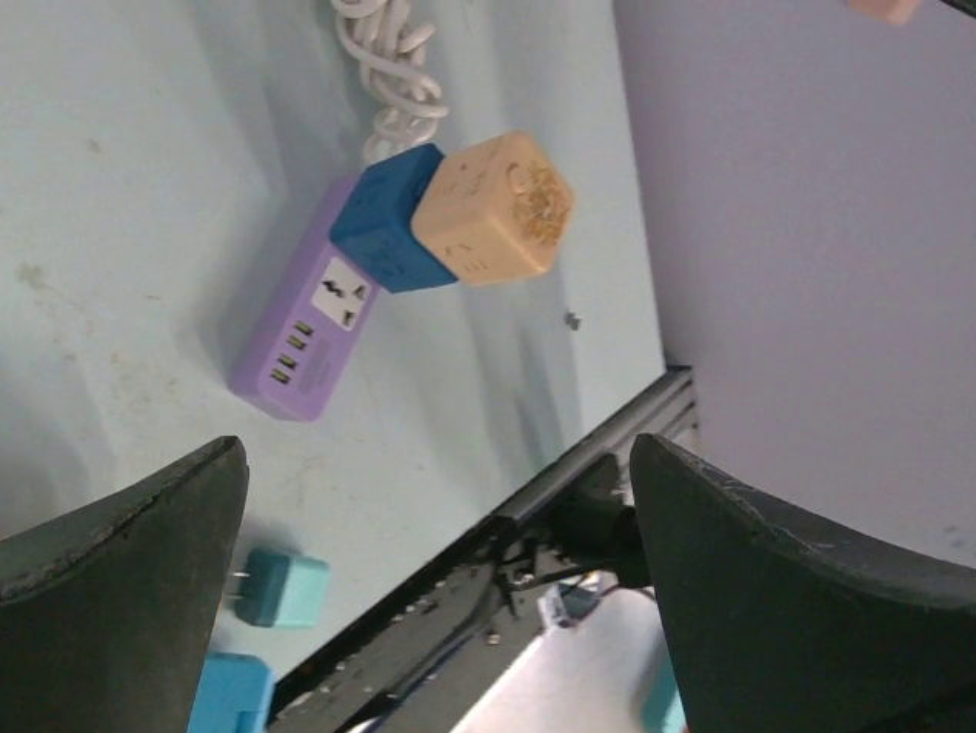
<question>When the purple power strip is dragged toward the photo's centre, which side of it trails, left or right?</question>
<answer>Left</answer>
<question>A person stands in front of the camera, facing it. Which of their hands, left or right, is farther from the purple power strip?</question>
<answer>Left</answer>
